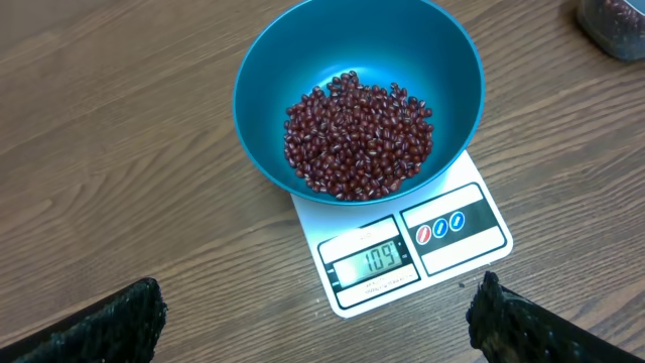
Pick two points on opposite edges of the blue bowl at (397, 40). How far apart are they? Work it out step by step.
Real size ≈ 16.5 cm
Opposite edges: (233, 102), (483, 102)
Size in the image = 483 - 233 = 250 px
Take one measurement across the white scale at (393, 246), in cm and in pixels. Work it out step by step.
Real size ≈ 15.3 cm
Opposite edges: (313, 259), (490, 195)
Size in the image = √((490 - 313)² + (259 - 195)²) = 188 px
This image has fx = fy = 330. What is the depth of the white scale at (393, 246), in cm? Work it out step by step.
Distance = focal length · real size / size in the image = 330 · 15.3 / 188 = 26.9 cm
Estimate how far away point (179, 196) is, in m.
0.328
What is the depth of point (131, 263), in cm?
31.2
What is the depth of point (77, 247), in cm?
32.6
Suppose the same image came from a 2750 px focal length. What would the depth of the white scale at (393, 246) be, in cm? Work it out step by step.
Distance = focal length · real size / size in the image = 2750 · 15.3 / 188 = 223.8 cm
